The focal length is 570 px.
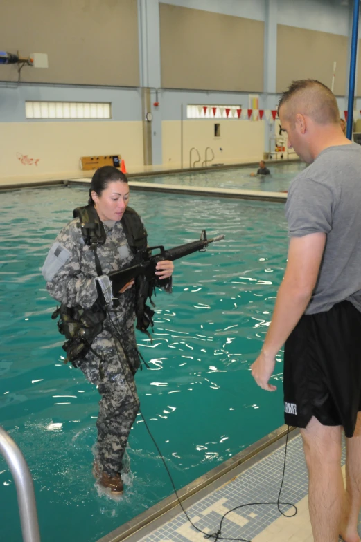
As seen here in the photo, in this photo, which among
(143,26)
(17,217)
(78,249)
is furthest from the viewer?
(143,26)

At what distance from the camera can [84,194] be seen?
16.5m

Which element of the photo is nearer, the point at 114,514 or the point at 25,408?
the point at 114,514

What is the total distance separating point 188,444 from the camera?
13.3ft

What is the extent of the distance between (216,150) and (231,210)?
15527mm

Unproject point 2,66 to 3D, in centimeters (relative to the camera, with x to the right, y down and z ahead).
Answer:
(-608, -699, 1933)

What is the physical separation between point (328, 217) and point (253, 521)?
4.88 feet

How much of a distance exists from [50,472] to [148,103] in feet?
74.8

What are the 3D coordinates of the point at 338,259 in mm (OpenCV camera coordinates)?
(594, -43, 2129)

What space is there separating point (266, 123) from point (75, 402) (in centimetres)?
2834

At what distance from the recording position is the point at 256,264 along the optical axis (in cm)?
855

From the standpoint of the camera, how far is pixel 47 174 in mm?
21750

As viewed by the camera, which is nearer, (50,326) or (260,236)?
(50,326)

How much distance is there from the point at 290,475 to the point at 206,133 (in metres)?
26.1

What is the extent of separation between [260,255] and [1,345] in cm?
468

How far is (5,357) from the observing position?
5.46 meters

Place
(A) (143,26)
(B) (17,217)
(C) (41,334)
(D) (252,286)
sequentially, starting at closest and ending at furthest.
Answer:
(C) (41,334), (D) (252,286), (B) (17,217), (A) (143,26)

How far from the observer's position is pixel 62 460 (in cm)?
380

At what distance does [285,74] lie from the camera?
3041 cm

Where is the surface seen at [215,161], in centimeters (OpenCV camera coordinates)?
(175, -542, 2795)

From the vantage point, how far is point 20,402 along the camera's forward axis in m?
4.61

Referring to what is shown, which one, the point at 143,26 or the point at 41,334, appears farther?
the point at 143,26

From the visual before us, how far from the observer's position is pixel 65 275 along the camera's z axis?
3.10 metres
